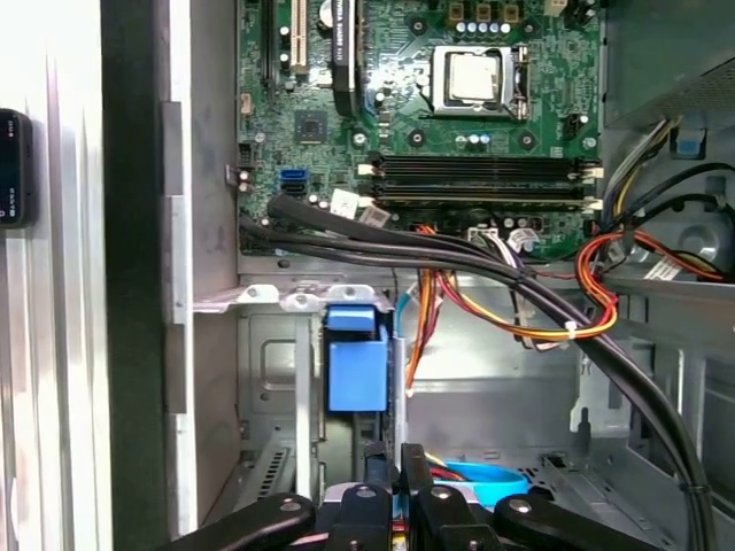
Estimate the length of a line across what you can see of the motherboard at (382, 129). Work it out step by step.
Physical span ≈ 24.3 cm
Edge pixels: (239, 129), (597, 129)
Apparent span = 597 - 239 = 358 px
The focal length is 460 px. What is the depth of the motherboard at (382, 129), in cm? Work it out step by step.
Distance from the camera = focal length * physical span / apparent span = 460 * 24.3 / 358 = 31.2 cm
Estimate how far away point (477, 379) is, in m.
0.33
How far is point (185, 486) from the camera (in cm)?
16.0
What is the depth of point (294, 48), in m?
0.29
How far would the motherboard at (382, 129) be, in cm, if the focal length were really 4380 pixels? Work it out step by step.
Distance from the camera = focal length * physical span / apparent span = 4380 * 24.3 / 358 = 297.3 cm
